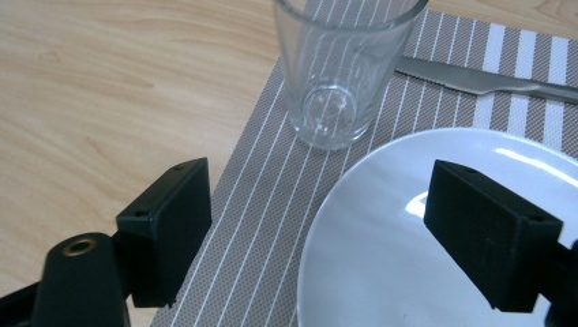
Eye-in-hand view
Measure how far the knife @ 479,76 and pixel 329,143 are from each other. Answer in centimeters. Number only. 12.4
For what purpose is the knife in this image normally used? It is normally used for cutting or spreading food.
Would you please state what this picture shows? The picture shows a white plate, an empty clear glass and a knife on a grey and white striped placemat upon a light wooden table, with black gripper fingers in the foreground.
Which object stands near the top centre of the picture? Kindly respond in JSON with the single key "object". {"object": "drinking glass"}
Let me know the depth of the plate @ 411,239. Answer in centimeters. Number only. 17.7
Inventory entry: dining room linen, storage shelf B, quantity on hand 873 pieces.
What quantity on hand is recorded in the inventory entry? The recorded quantity on hand is 873 pieces.
